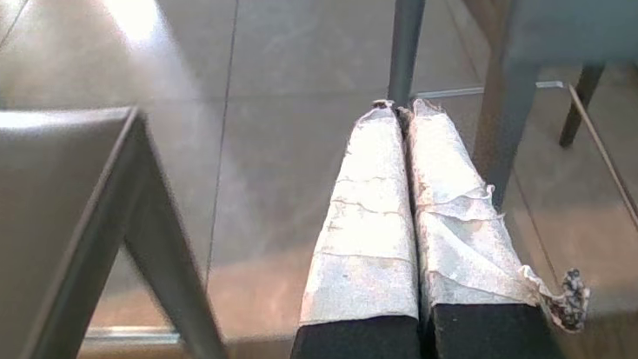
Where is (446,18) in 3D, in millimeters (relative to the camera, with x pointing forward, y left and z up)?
(1511, -351, 443)

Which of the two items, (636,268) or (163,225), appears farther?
(636,268)

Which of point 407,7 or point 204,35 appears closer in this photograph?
point 407,7

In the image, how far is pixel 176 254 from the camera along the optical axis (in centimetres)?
51.7

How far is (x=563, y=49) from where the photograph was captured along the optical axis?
1.614 feet

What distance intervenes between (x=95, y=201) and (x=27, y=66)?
1.20 meters

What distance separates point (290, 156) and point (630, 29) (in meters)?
0.77

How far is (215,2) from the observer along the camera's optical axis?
1.58m

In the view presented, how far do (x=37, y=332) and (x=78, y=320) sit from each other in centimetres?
3.8

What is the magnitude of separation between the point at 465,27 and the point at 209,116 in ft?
2.41

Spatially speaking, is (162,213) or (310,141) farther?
(310,141)

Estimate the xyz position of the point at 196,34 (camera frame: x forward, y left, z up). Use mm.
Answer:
(1477, 321, 382)

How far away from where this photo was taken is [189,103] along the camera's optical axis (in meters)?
1.28

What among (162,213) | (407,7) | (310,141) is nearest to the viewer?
(162,213)

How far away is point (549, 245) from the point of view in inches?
39.62

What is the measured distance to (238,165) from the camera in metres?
1.15

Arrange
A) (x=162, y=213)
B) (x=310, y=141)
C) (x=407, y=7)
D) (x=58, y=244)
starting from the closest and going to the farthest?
(x=58, y=244) → (x=162, y=213) → (x=407, y=7) → (x=310, y=141)

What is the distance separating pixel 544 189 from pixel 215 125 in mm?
700

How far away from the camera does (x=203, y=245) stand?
1.03 m

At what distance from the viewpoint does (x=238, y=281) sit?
97.5 cm

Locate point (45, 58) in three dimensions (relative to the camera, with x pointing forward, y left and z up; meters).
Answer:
(1.404, 0.672, 0.299)

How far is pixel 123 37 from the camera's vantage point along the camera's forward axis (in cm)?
146.3

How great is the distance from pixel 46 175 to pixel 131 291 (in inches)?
25.01
